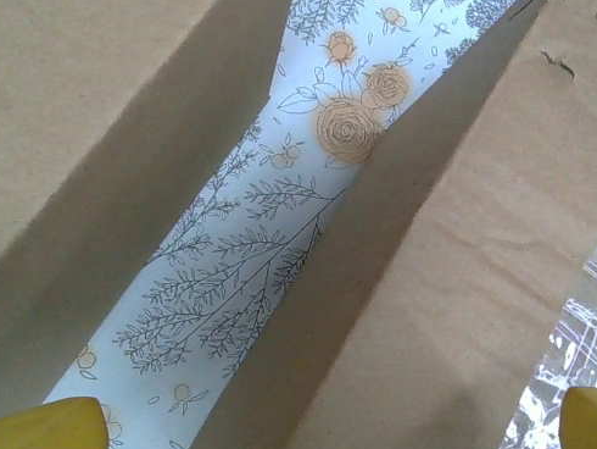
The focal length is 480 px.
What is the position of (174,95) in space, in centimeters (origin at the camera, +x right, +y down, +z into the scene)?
(-3.6, -3.8, 14.2)

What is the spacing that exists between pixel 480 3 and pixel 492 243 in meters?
0.283

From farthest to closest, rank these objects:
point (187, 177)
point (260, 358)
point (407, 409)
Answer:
1. point (187, 177)
2. point (260, 358)
3. point (407, 409)

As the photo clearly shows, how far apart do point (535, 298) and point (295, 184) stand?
186 millimetres

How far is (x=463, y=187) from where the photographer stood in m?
0.116

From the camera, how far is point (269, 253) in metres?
0.277

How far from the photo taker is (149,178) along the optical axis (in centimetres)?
17.1

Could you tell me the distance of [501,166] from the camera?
11.9 cm

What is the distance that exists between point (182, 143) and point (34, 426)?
0.399 feet

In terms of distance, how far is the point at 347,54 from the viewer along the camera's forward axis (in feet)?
1.017

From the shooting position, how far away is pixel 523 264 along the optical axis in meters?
0.117

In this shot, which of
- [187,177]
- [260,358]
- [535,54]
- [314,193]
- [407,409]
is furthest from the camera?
[314,193]

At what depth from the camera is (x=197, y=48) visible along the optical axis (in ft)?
0.440

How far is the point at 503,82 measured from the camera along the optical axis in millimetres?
123

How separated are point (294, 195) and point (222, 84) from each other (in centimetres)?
11.3

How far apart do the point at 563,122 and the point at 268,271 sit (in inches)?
7.15

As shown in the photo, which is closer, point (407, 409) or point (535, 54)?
point (407, 409)

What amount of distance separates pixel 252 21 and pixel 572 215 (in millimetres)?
119

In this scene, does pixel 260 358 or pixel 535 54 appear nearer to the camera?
pixel 535 54

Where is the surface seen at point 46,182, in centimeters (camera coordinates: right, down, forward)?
(-5.7, -0.9, 10.9)

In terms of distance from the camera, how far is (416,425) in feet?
0.343

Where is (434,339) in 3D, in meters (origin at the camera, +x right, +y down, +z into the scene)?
(0.032, 0.027, 0.109)

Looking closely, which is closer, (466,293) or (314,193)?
(466,293)
